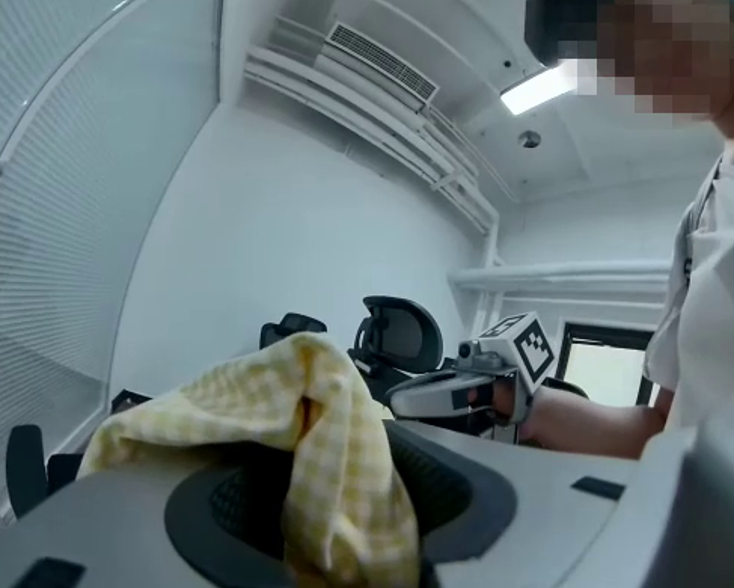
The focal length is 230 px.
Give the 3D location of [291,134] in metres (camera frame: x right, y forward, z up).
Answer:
(-0.629, 1.753, 1.436)

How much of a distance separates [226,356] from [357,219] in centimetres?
160.5

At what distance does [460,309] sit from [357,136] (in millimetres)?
2296

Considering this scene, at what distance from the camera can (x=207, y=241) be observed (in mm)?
1344

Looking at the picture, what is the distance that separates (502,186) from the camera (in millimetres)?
2351

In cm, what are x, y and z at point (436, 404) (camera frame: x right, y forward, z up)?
(6.6, 19.3, -10.0)

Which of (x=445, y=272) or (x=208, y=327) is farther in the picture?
(x=445, y=272)

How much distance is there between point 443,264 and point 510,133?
160.8 centimetres

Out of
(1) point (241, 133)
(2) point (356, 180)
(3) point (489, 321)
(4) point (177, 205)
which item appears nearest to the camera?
(4) point (177, 205)

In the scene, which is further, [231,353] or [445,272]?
[445,272]

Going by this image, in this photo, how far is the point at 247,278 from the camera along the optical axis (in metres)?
1.515

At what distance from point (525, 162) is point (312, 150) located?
2317 mm

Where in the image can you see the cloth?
[327, 456]

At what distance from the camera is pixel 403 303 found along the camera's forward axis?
1.779 ft

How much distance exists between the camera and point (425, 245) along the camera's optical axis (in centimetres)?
249.0

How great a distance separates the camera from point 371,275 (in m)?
2.105

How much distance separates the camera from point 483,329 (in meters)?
2.459

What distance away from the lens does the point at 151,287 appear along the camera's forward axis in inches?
43.18
